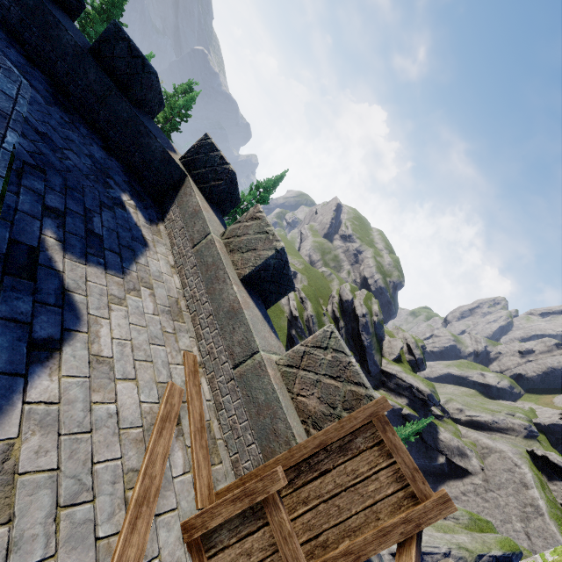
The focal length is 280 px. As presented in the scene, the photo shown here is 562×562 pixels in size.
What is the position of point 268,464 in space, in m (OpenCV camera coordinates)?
(-0.14, 2.04, 3.13)

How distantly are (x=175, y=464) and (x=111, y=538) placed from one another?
861 mm

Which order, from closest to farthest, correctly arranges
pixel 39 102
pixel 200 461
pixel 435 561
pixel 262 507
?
1. pixel 262 507
2. pixel 200 461
3. pixel 39 102
4. pixel 435 561

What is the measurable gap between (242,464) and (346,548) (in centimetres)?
148

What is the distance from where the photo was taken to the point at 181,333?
15.0 ft

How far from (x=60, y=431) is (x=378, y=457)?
2.99 m

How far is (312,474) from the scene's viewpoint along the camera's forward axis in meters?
3.01

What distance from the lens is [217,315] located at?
472cm

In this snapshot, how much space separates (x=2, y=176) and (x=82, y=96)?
5.78m

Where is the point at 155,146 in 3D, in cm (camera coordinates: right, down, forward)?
(-293, -316, 658)

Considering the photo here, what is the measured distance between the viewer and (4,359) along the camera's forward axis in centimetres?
239

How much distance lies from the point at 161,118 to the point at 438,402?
6632 centimetres

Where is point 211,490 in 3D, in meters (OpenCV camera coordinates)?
(-0.79, 2.38, 3.19)

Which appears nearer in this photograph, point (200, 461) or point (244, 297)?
point (200, 461)

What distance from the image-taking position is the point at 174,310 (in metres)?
4.83

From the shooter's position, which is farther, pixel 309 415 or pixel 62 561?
pixel 309 415

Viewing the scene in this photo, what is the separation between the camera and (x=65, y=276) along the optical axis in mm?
3434

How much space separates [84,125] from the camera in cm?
630

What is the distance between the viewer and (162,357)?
389 centimetres

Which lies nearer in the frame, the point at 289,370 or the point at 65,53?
the point at 289,370

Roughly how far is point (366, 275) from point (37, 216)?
80.4 metres

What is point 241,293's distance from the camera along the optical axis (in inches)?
191

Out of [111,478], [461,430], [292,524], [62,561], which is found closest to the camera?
[62,561]
